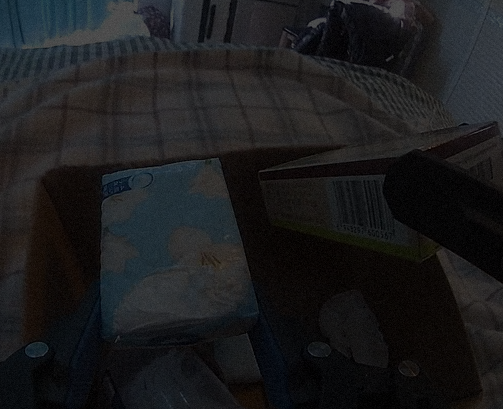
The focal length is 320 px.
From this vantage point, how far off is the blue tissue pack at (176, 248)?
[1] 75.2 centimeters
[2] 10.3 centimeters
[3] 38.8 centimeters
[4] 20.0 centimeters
[2]

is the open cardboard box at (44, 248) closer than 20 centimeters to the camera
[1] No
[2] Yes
[2]

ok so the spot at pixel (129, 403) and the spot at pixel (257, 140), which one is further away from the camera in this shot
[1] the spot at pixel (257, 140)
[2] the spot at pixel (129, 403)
[1]

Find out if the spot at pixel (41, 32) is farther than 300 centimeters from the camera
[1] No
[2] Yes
[1]

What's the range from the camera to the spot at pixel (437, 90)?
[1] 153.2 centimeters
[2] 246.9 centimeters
[2]

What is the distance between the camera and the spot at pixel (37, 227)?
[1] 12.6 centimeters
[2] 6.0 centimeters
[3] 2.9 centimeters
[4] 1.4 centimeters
[1]

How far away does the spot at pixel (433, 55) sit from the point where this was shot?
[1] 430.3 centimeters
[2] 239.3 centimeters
[2]

